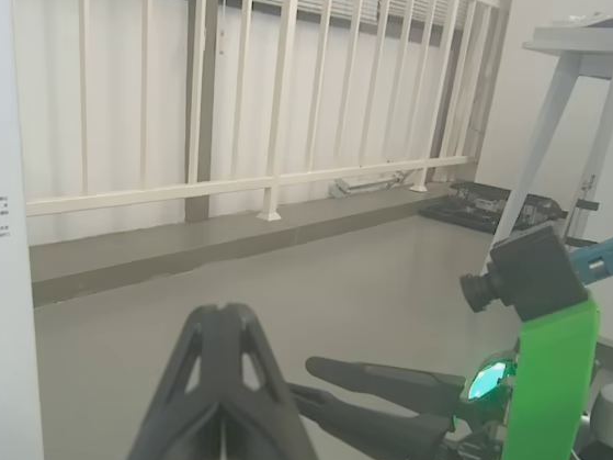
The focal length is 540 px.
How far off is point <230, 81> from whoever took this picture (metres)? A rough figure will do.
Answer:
1.5
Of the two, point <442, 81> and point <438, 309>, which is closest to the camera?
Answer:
point <438, 309>
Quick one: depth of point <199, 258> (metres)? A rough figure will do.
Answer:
1.5
